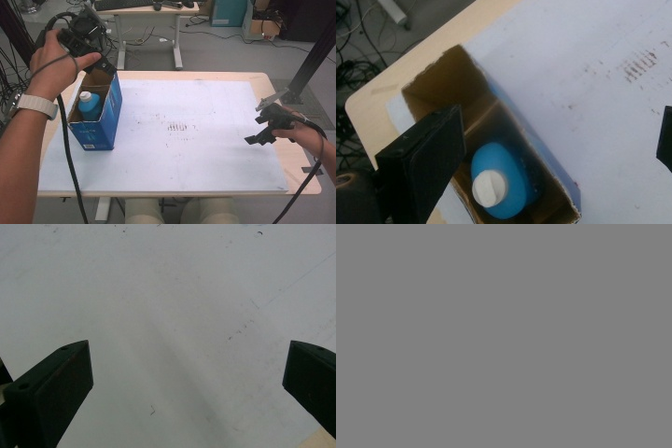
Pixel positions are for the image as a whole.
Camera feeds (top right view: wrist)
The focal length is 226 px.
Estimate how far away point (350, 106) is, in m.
0.492
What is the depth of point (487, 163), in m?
0.235
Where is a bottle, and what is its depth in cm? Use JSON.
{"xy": [500, 177], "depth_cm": 21.0}
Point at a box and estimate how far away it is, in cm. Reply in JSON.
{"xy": [453, 79], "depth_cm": 33.2}
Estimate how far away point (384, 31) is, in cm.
144.1
